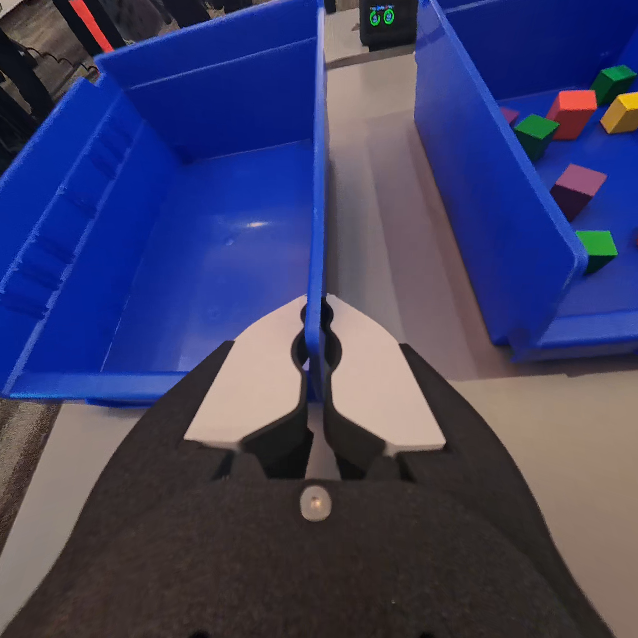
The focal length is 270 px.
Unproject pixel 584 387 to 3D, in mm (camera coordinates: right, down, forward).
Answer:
(161, 42, 162)

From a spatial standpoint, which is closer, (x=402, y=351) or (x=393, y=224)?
(x=402, y=351)

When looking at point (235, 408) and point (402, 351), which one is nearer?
point (235, 408)

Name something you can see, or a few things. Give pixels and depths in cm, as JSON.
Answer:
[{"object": "empty blue box", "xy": [207, 224], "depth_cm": 26.7}, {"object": "lit screen", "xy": [387, 21], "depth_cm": 35.1}]

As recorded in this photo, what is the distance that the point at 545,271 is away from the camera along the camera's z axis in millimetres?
109

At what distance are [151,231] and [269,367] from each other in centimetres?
26.7

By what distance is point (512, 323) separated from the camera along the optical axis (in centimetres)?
14.7

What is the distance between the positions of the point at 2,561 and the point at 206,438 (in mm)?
242

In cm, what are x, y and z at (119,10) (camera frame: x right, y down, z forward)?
(-126.2, -194.9, 169.1)

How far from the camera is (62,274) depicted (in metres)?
0.20

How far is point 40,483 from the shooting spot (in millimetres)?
189

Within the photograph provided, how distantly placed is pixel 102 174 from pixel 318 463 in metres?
0.29

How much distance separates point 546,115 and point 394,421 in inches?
14.11

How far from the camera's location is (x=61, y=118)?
20.3 centimetres

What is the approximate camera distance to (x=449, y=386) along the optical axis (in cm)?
7.9

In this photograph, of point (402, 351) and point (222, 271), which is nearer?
point (402, 351)

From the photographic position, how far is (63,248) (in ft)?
0.65

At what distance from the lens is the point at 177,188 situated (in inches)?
11.72
